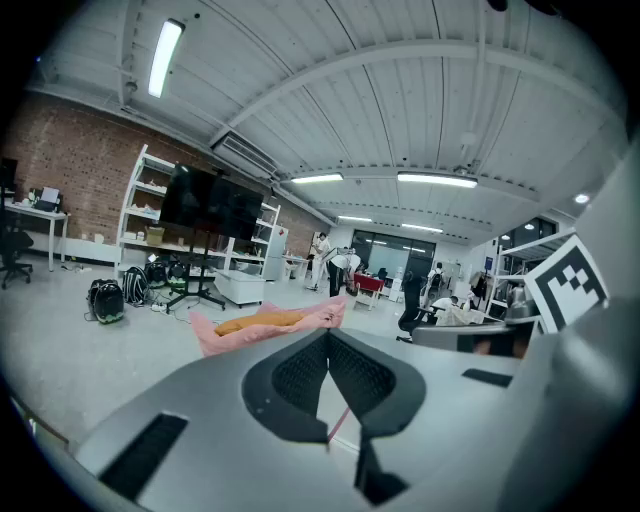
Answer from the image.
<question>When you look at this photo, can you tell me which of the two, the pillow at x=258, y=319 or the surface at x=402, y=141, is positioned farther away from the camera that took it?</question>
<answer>Looks like the surface at x=402, y=141.</answer>
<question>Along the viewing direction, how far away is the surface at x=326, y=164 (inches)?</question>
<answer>Roughly 111.9in.</answer>
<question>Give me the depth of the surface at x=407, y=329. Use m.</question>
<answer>I'd estimate 1.792m.</answer>
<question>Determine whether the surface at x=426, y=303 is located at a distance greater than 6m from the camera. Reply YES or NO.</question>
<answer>NO</answer>
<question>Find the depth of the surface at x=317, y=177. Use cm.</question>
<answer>Looks like 275.0cm.</answer>
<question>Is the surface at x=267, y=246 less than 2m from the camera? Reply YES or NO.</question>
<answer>NO</answer>
